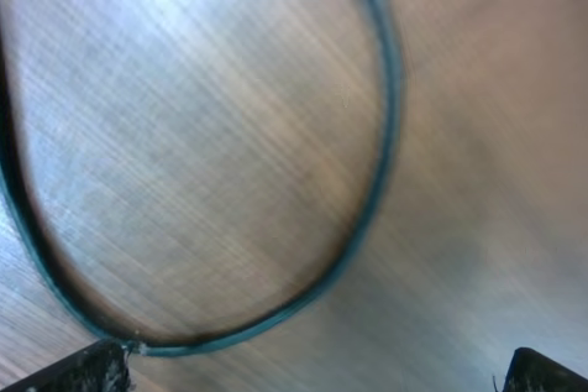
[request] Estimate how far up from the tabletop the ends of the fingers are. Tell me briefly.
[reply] The fingertips are 5.3 cm off the tabletop.
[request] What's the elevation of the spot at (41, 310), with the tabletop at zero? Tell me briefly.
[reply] Relative to the tabletop, the height of the spot at (41, 310) is 0.0 cm.
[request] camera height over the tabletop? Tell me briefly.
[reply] The lens's height over the tabletop is 13.5 cm.
